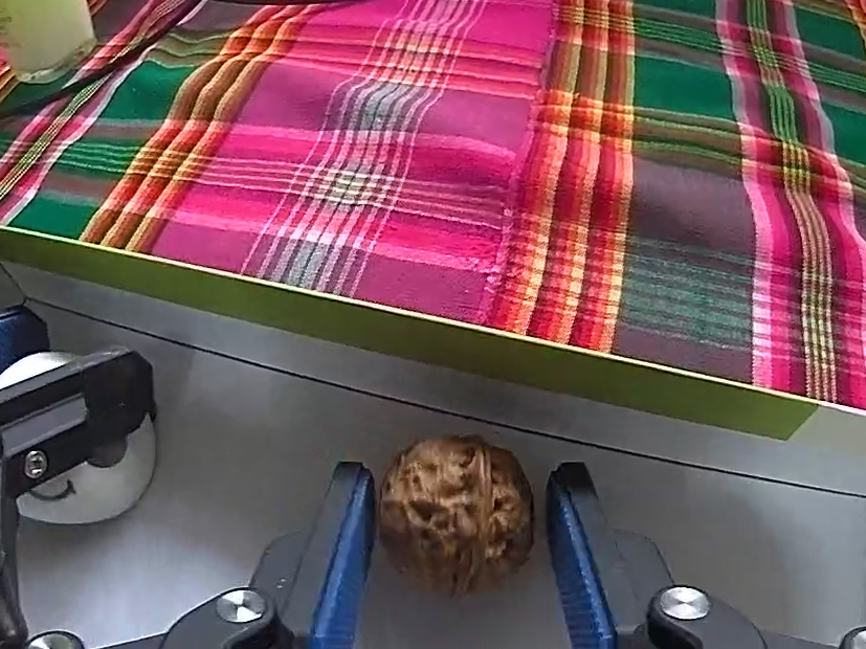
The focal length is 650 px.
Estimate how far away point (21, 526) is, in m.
0.13
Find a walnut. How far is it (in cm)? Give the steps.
Position in the image: (457, 515)
Endpoints: (377, 515), (536, 515)
Size in the image = 536 - 377 = 159 px
Physical size ≈ 2.8 cm
Depth = focal length · physical size / size in the image = 650 · 2.8 / 159 = 11.4 cm
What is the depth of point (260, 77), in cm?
21.2
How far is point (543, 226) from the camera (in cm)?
17.1
